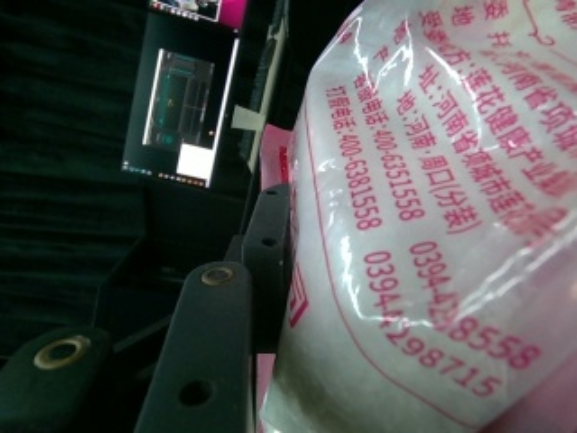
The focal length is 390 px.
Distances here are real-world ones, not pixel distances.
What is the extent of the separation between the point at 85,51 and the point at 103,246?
1.07m

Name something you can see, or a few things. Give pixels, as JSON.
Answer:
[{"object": "bag", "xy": [478, 224]}]

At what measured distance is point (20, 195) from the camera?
90.95 inches

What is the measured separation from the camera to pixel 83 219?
233.6cm

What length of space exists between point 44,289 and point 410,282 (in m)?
2.77

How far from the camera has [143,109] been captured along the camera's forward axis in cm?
200.7

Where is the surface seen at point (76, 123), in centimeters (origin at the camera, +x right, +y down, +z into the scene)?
(-115.9, -51.2, 224.6)

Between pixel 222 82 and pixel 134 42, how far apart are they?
1.932 feet

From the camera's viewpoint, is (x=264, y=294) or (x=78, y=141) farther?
(x=78, y=141)

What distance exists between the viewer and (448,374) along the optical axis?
2.32 inches

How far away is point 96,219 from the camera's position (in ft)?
7.66

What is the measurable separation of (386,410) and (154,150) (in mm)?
2123

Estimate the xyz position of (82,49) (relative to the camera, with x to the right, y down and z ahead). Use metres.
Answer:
(-1.097, -0.892, 2.177)

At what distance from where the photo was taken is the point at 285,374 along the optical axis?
79 mm

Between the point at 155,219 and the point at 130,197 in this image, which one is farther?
the point at 130,197

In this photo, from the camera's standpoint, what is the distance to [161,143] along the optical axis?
203.1 centimetres

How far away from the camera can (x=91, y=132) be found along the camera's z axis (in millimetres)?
2256

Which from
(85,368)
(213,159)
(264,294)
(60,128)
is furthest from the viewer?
(60,128)
